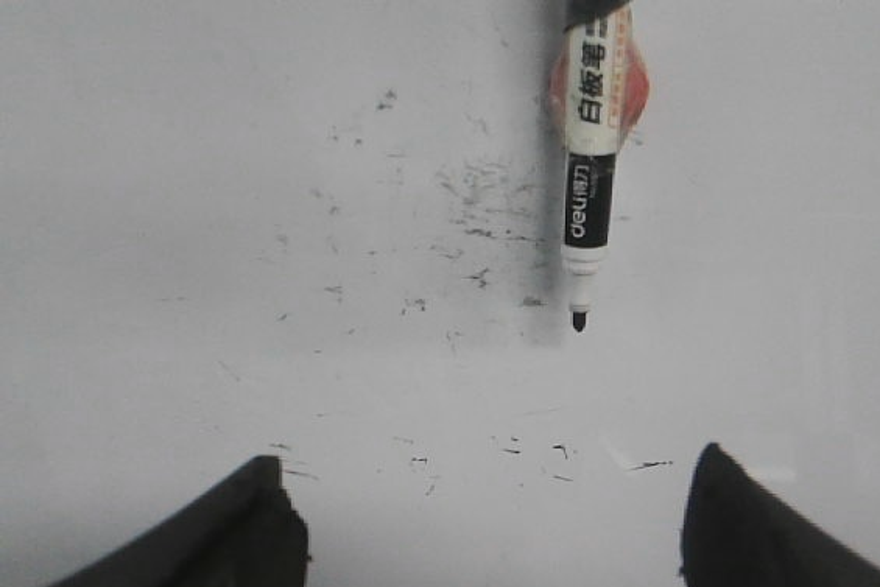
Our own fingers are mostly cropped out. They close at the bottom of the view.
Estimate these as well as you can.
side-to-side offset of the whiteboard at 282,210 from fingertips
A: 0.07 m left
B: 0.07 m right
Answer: A
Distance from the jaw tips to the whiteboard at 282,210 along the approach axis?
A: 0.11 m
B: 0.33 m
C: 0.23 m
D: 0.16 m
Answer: D
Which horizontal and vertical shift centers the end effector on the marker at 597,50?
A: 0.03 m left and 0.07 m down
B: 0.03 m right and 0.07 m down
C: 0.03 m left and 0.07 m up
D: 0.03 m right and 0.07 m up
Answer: D
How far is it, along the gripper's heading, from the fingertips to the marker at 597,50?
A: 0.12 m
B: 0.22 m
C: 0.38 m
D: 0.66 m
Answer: A
